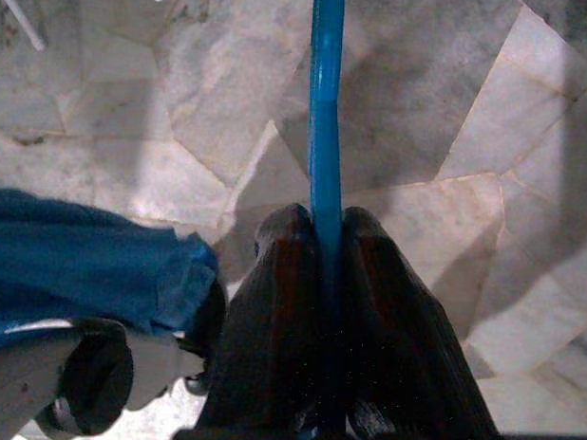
Determine whether the spot at [14, 432] is located at a distance greater than 0.1 metres from the camera.
[1] Yes [2] No
[1] Yes
The spot at [279, 125]: less than 1 metre from camera?
[1] Yes [2] No
[1] Yes
The spot at [129, 31] vs the spot at [194, 387]: is the first one nearer the camera?
[1] Yes [2] No
[2] No
I need the actual distance from the spot at [265, 119] to the spot at [331, 177], not the on-screen one.
[1] 0.652 metres [2] 1.244 metres
[1] 0.652 metres
Tell me the distance between the spot at [279, 125] and the spot at [194, 387].
[1] 0.457 metres [2] 0.871 metres
[1] 0.457 metres
